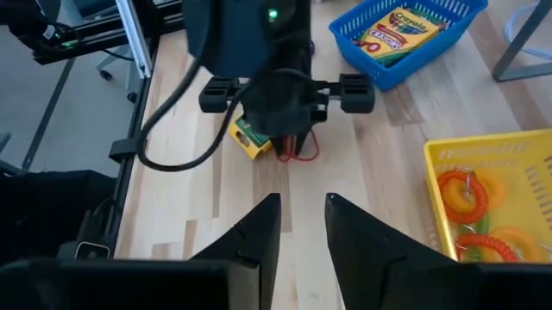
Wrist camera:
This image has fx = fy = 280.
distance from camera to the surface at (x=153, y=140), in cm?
about 42.3 cm
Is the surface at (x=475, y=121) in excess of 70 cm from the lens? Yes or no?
no
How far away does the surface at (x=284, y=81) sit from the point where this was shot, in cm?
about 23.8 cm
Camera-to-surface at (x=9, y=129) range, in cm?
about 187.5 cm
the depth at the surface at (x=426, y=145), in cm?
about 26.5 cm
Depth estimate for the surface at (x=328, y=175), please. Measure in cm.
about 33.6 cm
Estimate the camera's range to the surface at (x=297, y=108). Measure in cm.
about 23.9 cm
